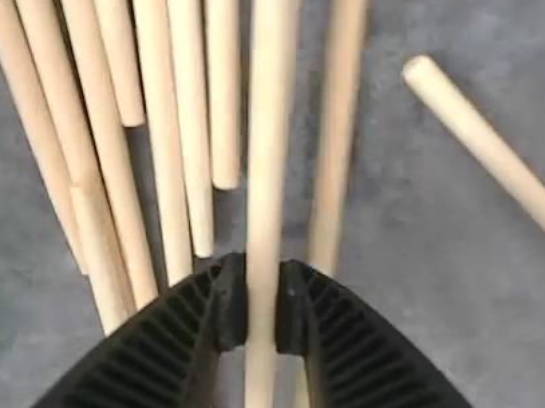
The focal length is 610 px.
I'd like to know the distance between the single chopstick seen at (273, 58) and the spot at (200, 240). Measure in centimeters. A rough figure will do. -> That's roughly 5 cm.
I'd like to know the distance between the spot at (336, 383) and the spot at (182, 213). Measure in centimeters. A rough figure will do. -> That's roughly 5 cm.
I'd like to know the distance between the spot at (380, 14) and the spot at (502, 155). Measure in centimeters. A rough figure will do. -> That's roughly 4 cm.
How far does the camera sit from the single chopstick seen at (273, 58)? Measure in centimeters. A rough figure will do. -> Estimated at 10 cm.
Tell me the distance between the camera and the spot at (380, 14). Measure in centimeters. A rough figure will do. -> The camera is 11 cm from the spot at (380, 14).
what depth is the spot at (383, 102) at
Measure in centimeters. A rough figure will do. -> Its depth is about 12 cm.
